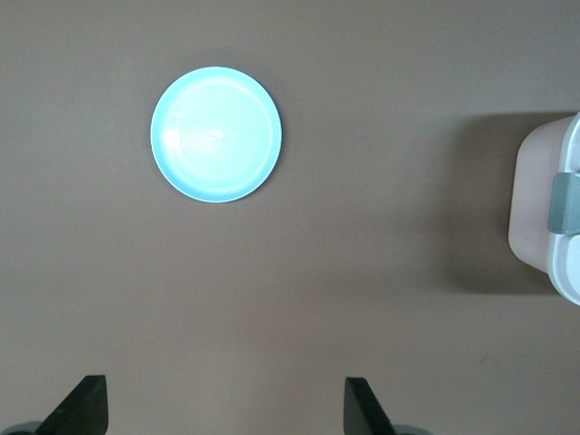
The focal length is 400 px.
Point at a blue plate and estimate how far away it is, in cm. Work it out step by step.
Pixel: (216, 128)
Opposite edges: (216, 68), (216, 201)
Apparent size = 201 − 68 = 133 px
Physical size ≈ 18.4 cm
Distance = focal length × physical size ÷ apparent size = 400 × 18.4 ÷ 133 = 55.3 cm
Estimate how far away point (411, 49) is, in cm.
54.2
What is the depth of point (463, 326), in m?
0.608
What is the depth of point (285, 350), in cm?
63.5
